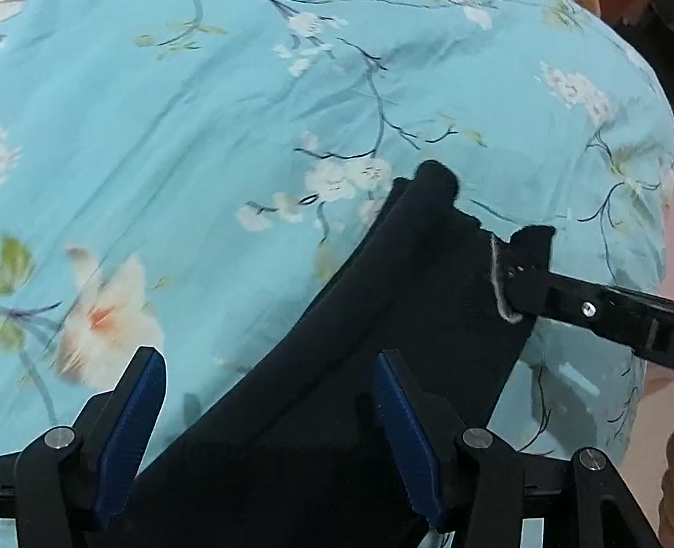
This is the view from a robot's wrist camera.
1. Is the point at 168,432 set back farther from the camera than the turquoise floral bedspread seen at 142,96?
no
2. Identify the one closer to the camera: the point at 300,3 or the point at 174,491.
the point at 174,491
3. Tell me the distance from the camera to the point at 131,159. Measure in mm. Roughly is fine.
184 mm
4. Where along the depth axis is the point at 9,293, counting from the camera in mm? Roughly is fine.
151 mm
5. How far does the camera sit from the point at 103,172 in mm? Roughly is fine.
178 mm
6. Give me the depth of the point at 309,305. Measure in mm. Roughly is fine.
193 mm
